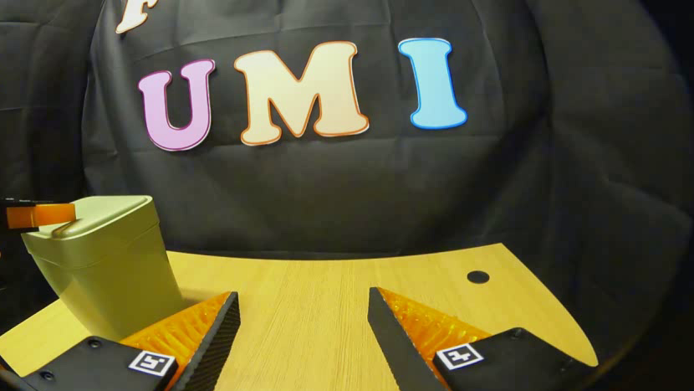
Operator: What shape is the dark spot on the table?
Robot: The dark spot on the table is round.
Operator: Range to the black cloth wall near x=308, y=184 (mm)?
Robot: 777 millimetres.
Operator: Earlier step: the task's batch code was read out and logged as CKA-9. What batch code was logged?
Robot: The logged batch code was CKA-9.
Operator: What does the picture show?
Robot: Two black and orange gripper fingers reach over a wooden table with a greenish bin on the left, in front of a black cloth with colorful letters on it.
Operator: Give me the direct distance from point x=426, y=246 to the table near x=308, y=335. Report lengths in mm.
Robot: 554 millimetres.
